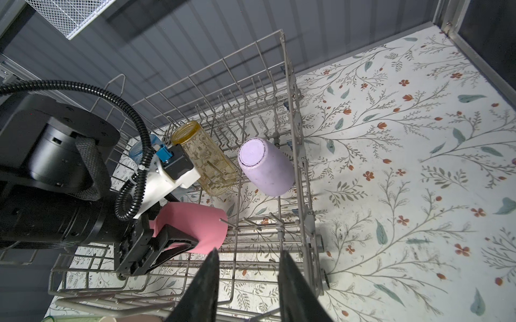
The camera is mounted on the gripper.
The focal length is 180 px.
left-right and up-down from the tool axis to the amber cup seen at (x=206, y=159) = Left: 0.086 metres, down: 0.069 metres
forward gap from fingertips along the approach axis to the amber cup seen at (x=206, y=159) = 0.245 metres
